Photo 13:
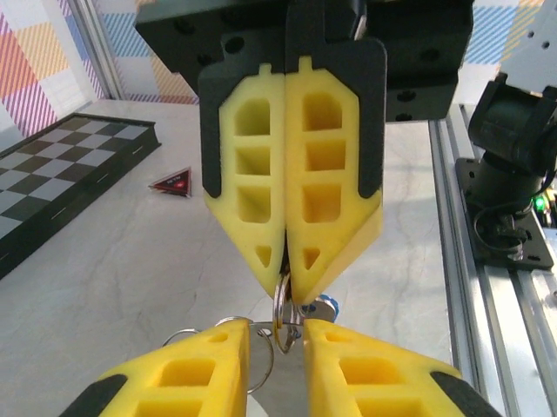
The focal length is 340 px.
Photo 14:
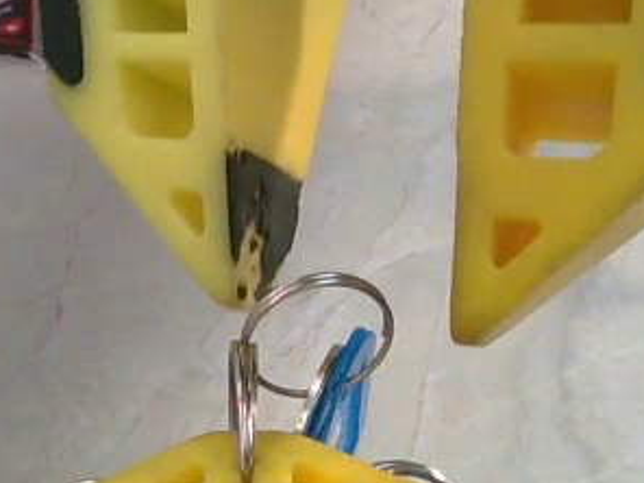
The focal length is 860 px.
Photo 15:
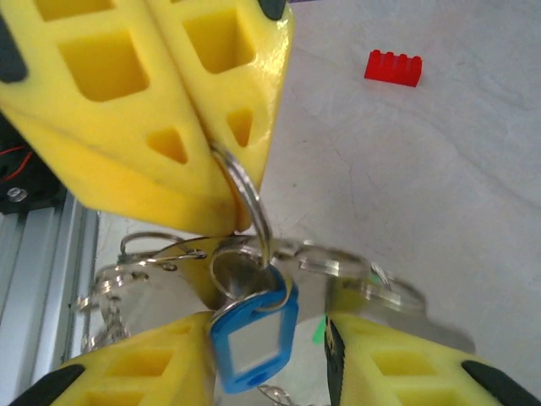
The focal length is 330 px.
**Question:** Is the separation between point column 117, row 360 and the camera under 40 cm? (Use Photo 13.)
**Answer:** Yes.

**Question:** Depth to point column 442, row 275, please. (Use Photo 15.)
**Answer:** About 26 cm.

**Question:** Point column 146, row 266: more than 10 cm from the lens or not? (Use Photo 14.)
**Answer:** Yes.

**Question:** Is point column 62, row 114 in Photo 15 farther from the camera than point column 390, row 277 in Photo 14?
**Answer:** No.

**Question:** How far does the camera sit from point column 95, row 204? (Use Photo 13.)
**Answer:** About 47 cm.

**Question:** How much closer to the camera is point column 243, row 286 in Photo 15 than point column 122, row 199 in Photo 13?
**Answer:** 39 cm.

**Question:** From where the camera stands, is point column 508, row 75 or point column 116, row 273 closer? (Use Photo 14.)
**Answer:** Point column 508, row 75.

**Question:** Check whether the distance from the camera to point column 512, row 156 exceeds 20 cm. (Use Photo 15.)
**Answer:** Yes.

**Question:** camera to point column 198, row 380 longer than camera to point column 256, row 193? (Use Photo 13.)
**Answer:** No.

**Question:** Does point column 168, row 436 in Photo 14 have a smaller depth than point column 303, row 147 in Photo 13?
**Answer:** No.

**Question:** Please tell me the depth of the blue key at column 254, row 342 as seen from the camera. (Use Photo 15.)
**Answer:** About 9 cm.

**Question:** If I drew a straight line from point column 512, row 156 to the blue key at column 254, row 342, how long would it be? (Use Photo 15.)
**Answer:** About 36 cm.

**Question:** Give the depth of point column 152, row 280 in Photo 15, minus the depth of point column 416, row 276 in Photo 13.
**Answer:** -25 cm.

